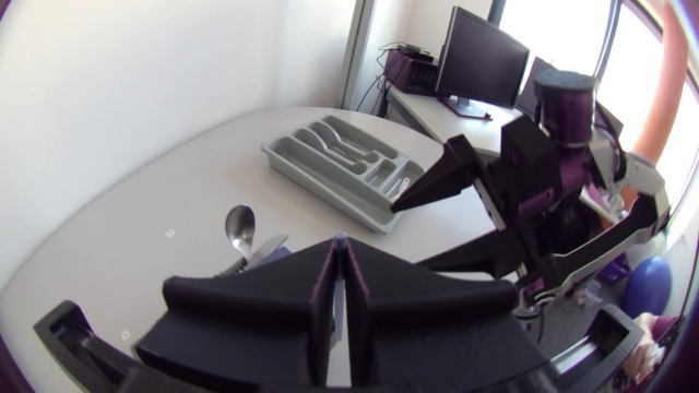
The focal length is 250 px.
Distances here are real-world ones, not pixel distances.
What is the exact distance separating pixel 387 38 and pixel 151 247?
1799 millimetres

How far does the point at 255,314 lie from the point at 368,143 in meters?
0.701

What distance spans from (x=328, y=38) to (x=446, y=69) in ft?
1.872

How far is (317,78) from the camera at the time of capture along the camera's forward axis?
1.110 meters

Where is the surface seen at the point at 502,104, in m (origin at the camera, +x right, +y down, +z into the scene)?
(0.994, -0.449, 1.221)

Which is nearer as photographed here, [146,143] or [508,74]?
[146,143]

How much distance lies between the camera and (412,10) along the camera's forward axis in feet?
5.533

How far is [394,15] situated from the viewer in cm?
149.8

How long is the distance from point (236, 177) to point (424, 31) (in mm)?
1962

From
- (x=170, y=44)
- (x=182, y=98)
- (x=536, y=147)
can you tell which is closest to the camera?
(x=536, y=147)

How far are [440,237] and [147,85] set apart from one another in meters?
0.808

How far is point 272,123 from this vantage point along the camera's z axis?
0.783 m

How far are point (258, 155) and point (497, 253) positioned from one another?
0.609m

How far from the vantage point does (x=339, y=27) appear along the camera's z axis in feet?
3.413

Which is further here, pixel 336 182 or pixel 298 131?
pixel 298 131

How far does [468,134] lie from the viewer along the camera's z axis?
1012mm

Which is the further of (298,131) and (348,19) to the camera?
(348,19)

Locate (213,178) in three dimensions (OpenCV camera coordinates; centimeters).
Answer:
(-30.6, 0.1, 54.8)

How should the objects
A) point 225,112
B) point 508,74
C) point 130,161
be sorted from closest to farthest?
point 130,161 → point 225,112 → point 508,74

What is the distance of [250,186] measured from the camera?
551mm

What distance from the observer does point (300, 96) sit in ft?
3.526

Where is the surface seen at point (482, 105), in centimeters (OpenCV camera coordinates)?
(98.5, -50.2, 145.4)

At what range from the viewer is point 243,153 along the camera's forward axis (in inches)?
25.18
